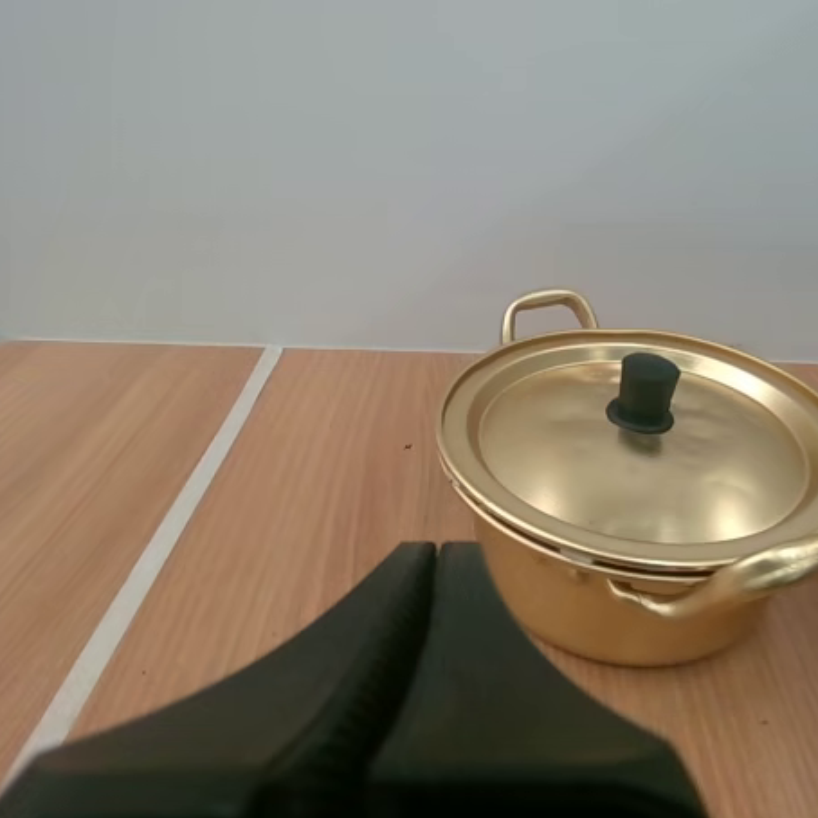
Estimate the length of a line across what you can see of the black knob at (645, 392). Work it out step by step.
True size: about 3.4 cm
Edges: (635, 433), (655, 353)
Apparent size = sqrt((655 - 635)^2 + (433 - 353)^2) = 82 px
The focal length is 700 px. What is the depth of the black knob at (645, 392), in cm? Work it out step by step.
Distance = focal length * true size / apparent size = 700 * 3.4 / 82 = 29.0 cm
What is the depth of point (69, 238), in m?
0.45
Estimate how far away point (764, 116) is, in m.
0.42
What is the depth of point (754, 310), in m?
0.48
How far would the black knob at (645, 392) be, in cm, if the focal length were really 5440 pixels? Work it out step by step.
Distance = focal length * true size / apparent size = 5440 * 3.4 / 82 = 225.6 cm
